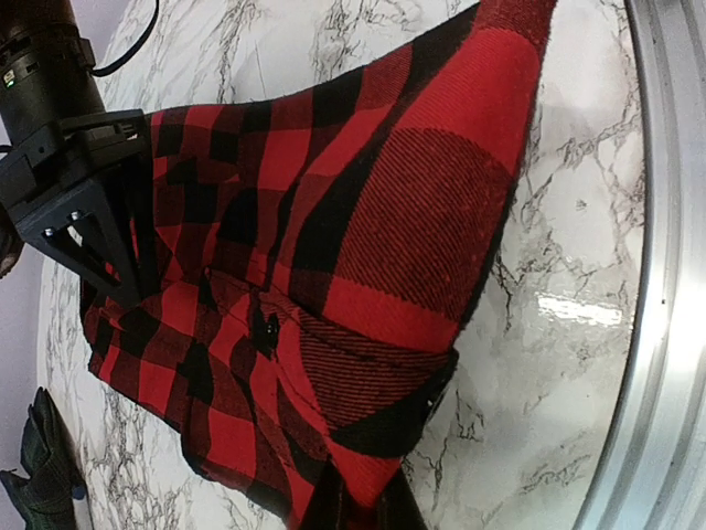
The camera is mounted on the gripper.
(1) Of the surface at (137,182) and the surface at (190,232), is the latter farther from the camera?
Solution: yes
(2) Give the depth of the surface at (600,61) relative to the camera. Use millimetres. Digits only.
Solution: 162
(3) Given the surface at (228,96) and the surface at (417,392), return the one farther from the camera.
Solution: surface at (228,96)
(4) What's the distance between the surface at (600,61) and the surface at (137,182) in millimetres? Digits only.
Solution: 264
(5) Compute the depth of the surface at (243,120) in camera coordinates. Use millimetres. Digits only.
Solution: 237
